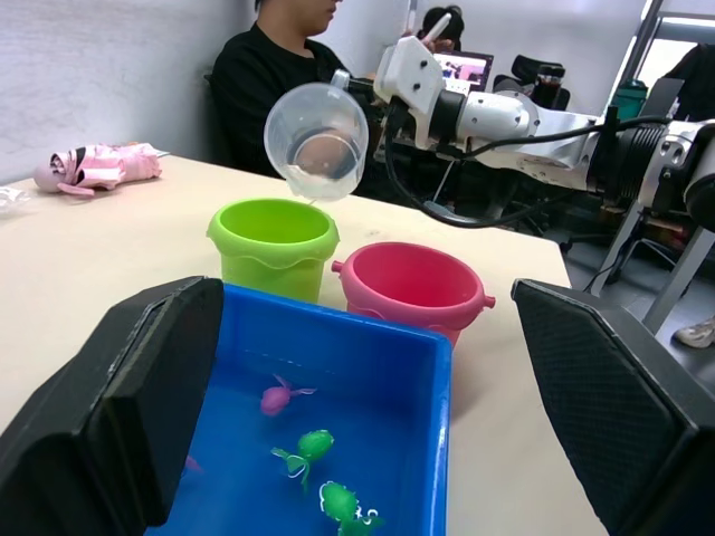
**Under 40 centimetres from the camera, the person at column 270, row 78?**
nope

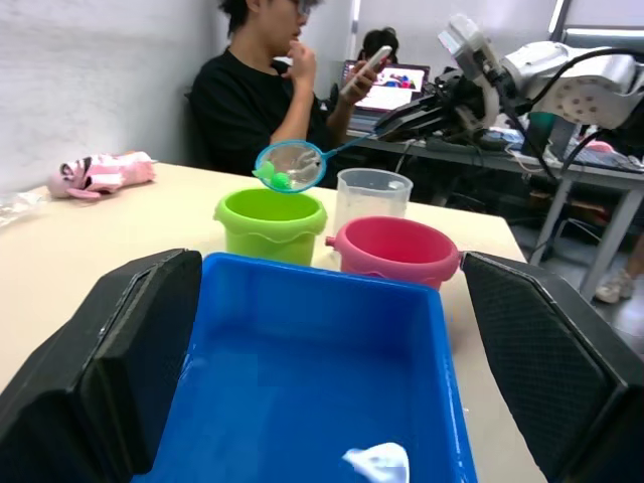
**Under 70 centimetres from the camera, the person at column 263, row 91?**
nope

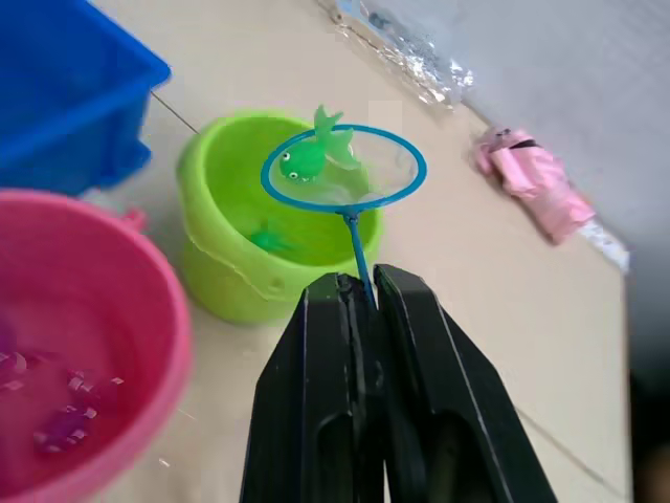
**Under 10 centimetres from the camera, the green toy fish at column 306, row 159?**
nope

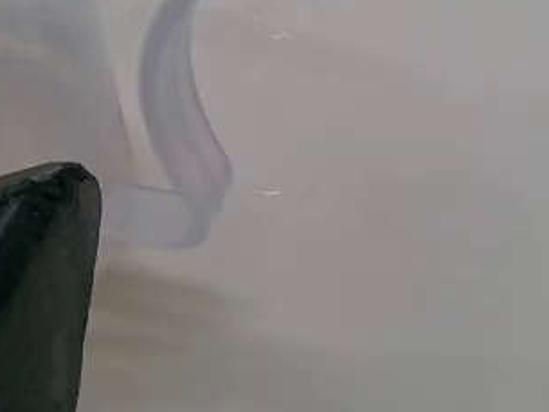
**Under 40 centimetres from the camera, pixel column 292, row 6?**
yep

